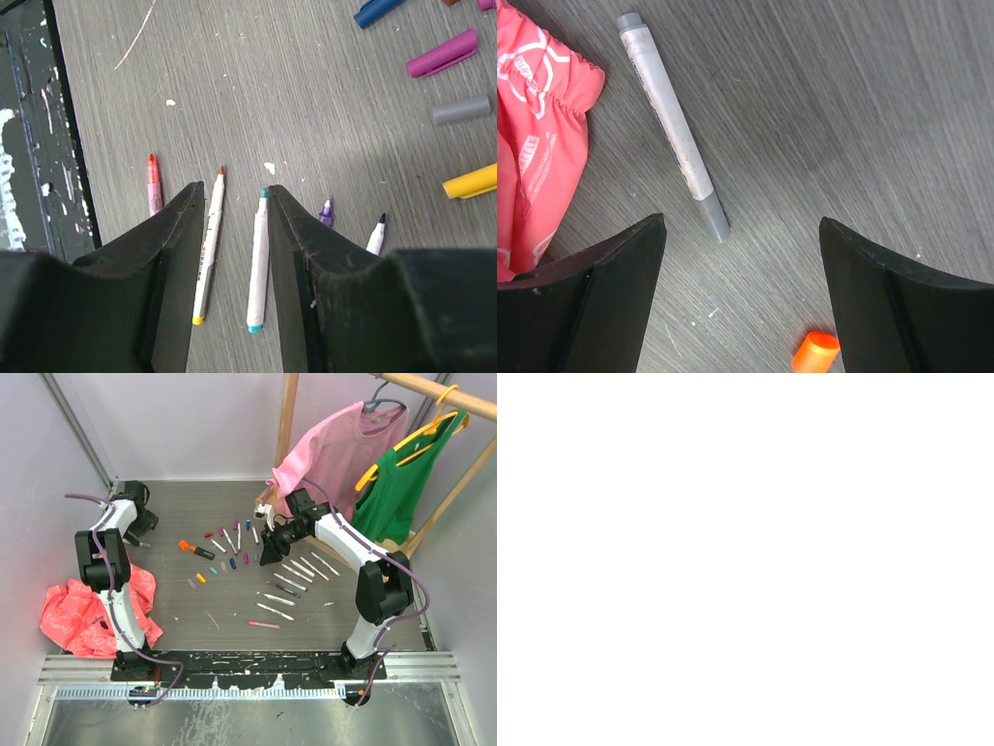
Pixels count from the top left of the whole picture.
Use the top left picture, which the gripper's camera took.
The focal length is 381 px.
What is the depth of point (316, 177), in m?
0.277
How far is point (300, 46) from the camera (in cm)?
28.0
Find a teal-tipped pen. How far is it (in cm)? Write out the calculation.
Position in the image: (258, 258)
Edge pixels: (254, 333), (266, 187)
Apparent size = √((266 - 254)² + (333 - 187)²) = 146 px
Physical size ≈ 11.4 cm
Depth = focal length · physical size / apparent size = 381 · 11.4 / 146 = 29.7 cm
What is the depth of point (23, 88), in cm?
41.3
